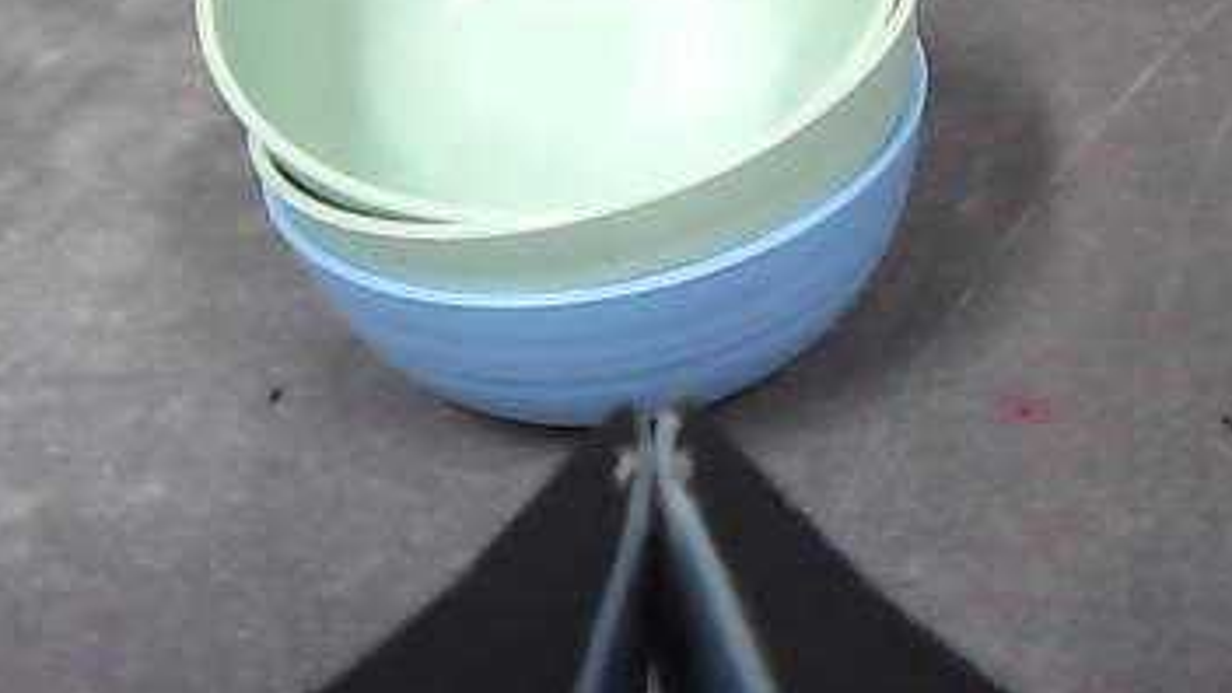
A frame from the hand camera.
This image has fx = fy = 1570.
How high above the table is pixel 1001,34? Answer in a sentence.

It's 0.0 cm up.

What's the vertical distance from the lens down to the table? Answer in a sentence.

It's 21.9 cm up.

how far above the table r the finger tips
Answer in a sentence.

The drop is 12.5 cm.

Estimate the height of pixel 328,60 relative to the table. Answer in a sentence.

It's 6.2 cm up.

